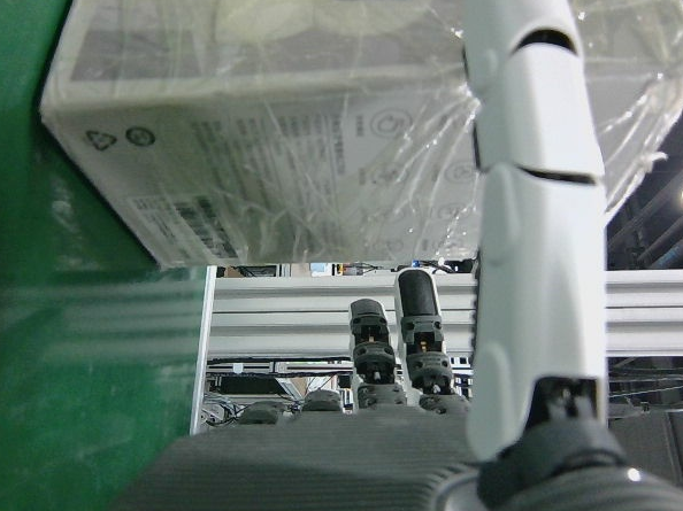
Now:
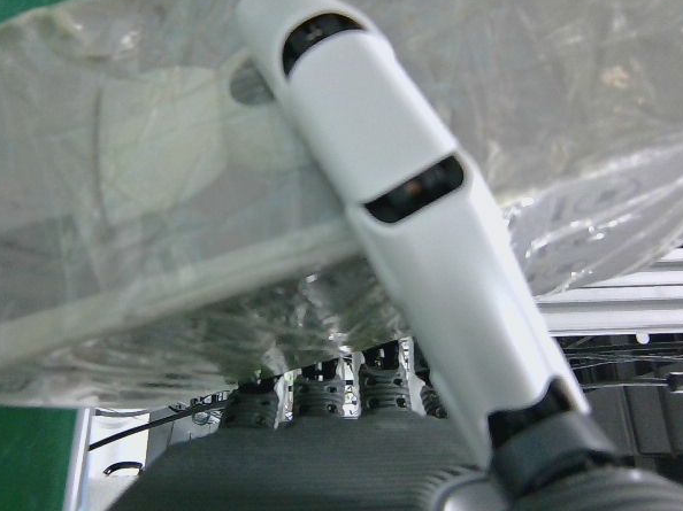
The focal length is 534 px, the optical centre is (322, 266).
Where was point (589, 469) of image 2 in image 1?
on the gripper
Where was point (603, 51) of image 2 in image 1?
out of view
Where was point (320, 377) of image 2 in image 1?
hidden
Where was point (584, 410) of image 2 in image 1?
on the gripper
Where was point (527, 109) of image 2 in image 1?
out of view
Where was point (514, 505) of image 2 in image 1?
on the gripper
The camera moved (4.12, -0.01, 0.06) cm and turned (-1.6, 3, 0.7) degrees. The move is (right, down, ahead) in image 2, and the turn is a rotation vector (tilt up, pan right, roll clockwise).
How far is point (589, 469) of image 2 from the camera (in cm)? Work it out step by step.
In image 1: it moves with the camera, so can't triangulate
Estimated depth ~ 6.0 cm
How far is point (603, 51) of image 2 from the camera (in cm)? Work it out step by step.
In image 1: out of view, so can't triangulate
Estimated depth ~ 9.1 cm
